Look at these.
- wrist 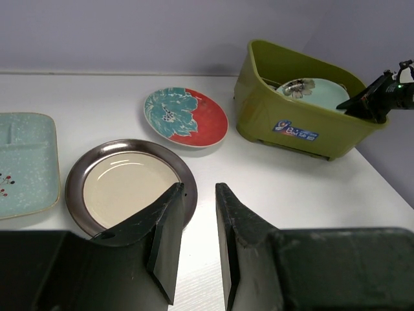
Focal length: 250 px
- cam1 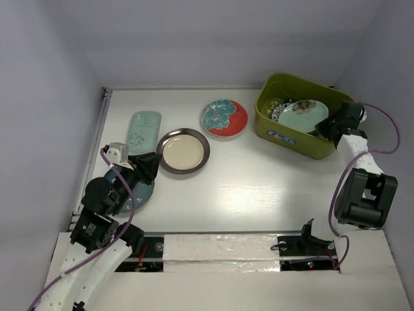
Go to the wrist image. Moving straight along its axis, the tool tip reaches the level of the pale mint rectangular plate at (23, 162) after 181 millimeters.
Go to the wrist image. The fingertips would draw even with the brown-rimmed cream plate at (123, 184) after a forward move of 173 millimeters.
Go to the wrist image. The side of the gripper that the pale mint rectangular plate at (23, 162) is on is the left.
